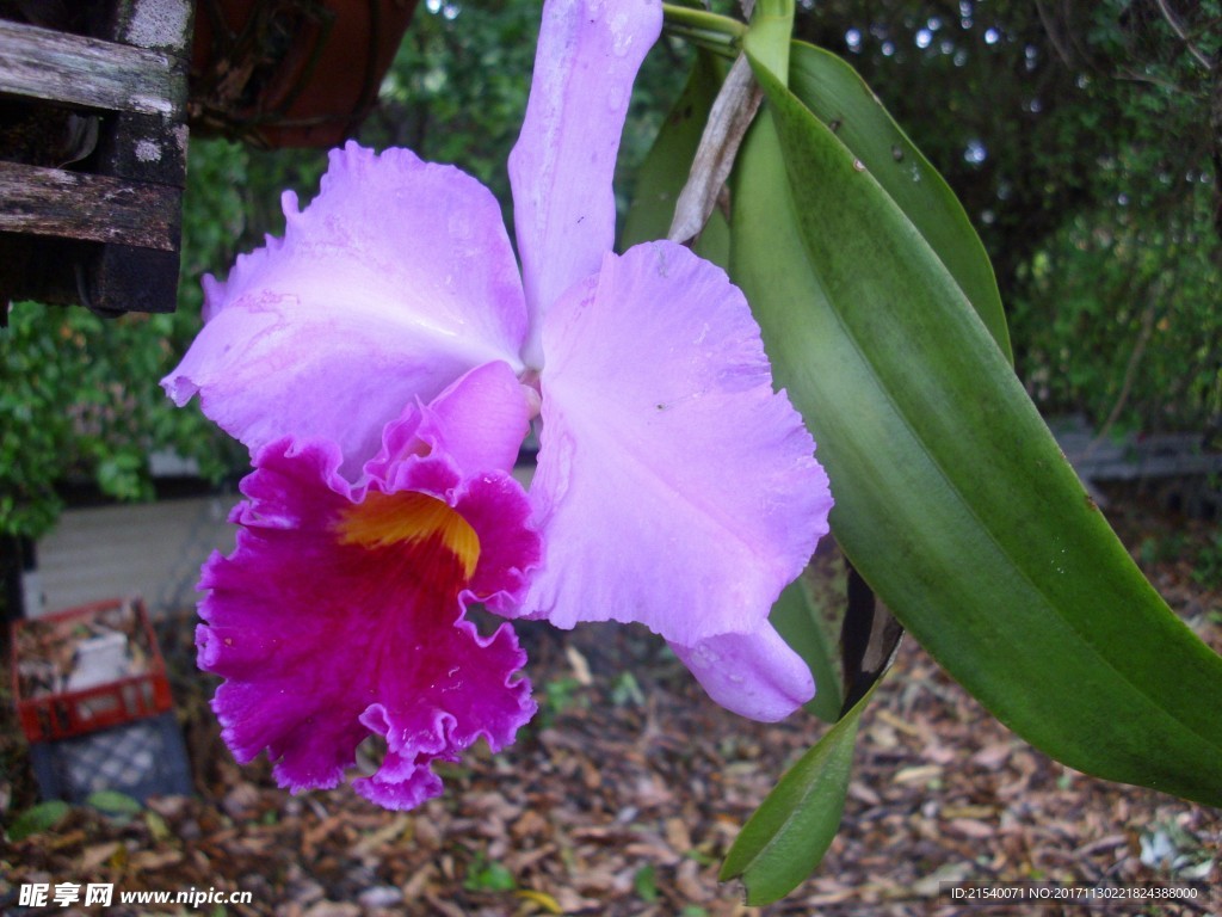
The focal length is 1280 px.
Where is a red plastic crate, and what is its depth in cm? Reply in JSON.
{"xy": [96, 699], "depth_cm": 276.7}
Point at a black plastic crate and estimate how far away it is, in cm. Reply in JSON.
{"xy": [115, 762], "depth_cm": 273.5}
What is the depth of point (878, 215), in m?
1.202
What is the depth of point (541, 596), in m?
1.129
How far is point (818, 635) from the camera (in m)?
1.464
